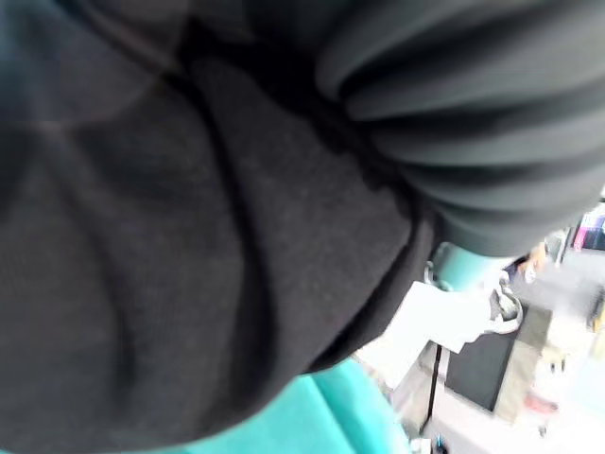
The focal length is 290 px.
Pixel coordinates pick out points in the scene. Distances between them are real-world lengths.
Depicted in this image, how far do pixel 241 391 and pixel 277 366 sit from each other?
0.041ft

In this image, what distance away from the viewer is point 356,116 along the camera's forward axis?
0.223 feet

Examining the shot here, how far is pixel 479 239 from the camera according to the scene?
0.292 ft

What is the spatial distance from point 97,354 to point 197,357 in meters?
0.020

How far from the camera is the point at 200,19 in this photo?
2.59 inches

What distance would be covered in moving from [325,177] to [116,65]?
0.182 feet

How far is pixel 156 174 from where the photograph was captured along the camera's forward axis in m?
0.064

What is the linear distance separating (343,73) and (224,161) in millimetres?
32

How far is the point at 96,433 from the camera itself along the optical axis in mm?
73

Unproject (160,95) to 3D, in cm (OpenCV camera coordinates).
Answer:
(-3.5, -3.3, 6.7)

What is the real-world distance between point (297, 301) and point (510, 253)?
0.073m

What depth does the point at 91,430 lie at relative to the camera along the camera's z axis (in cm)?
7.2

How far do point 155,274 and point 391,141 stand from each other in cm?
6.1

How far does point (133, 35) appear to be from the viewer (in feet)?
0.215

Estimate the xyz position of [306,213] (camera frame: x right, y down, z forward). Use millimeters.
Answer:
(-1, -5, 68)

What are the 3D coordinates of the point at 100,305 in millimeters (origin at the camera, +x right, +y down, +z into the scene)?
(-44, 15, 60)

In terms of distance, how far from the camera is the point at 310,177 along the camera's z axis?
68 mm

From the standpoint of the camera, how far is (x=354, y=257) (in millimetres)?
70
